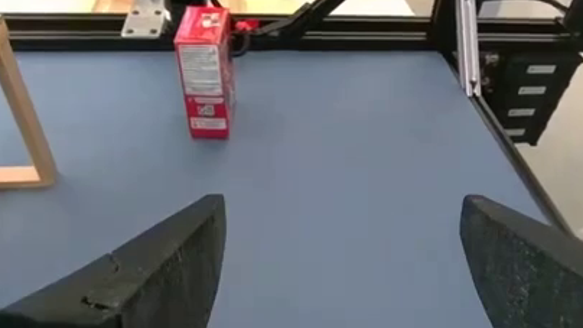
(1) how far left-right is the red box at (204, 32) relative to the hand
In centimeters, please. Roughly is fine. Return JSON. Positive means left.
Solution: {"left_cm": 10}
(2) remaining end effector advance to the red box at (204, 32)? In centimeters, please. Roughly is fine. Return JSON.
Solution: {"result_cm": 34}
